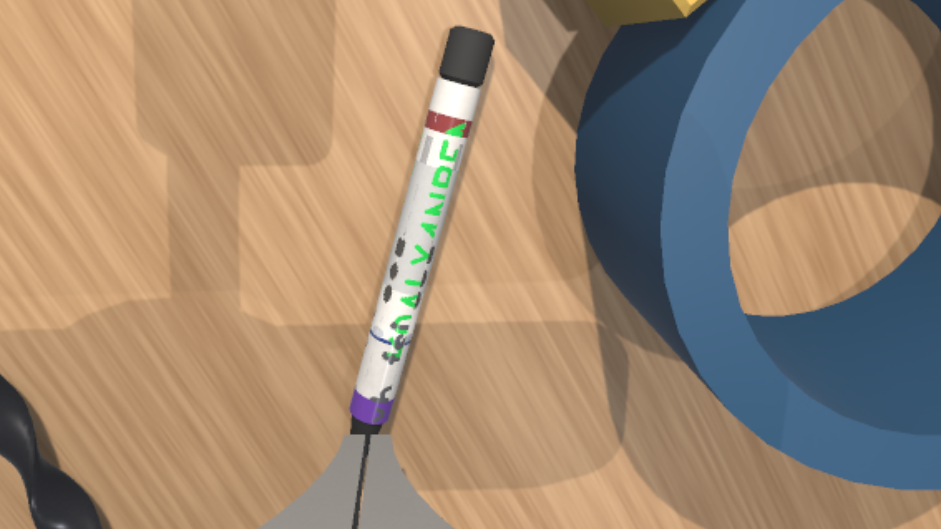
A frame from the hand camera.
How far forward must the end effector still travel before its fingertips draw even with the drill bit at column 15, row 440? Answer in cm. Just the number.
1.1
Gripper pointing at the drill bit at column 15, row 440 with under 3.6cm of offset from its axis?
No.
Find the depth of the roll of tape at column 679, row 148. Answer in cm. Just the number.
9.2
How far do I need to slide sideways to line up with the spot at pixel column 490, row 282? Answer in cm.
right 2.6
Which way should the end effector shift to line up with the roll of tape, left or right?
right
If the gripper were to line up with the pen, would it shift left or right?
right
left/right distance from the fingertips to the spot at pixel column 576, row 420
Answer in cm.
right 4.8
